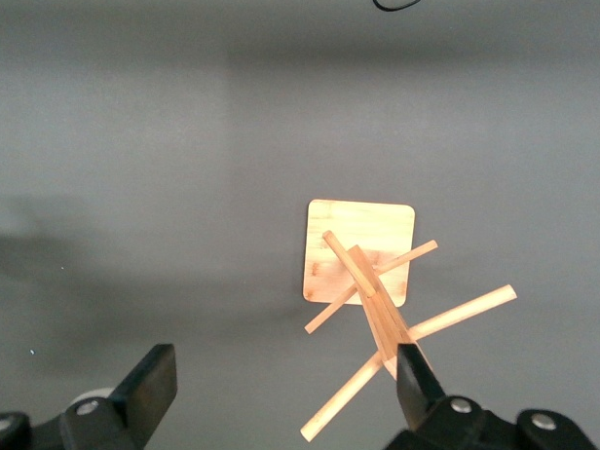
Not the pixel distance, the real one: how far is the wooden peg rack located at [365, 281] from pixel [375, 62]?
A: 12.5 cm
B: 20.9 cm
C: 59.1 cm
D: 35.2 cm
Answer: D: 35.2 cm
Is the wooden peg rack located at [365, 281] at less than 71 cm from the camera?
A: Yes
B: No
Answer: A: Yes
Camera-to-pixel [460, 123] range?
A: 18.1 cm
B: 31.8 cm
C: 55.8 cm
Answer: C: 55.8 cm
For this image, determine the depth of pixel [258, 264].
A: 59.7 cm
B: 493.3 cm
C: 244.0 cm
D: 120.6 cm
Answer: A: 59.7 cm
